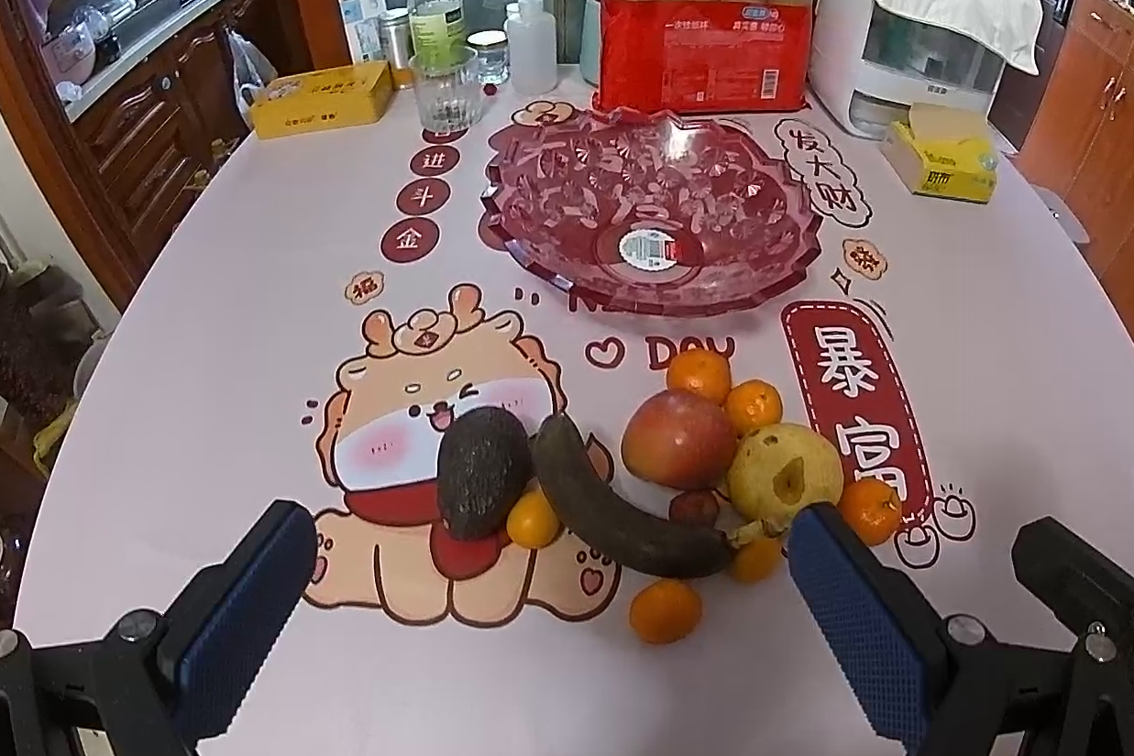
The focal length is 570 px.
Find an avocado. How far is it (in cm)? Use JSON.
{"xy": [485, 464], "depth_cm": 31.4}
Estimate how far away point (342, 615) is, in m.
0.301
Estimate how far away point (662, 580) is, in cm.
31.2
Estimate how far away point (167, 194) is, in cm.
133.1
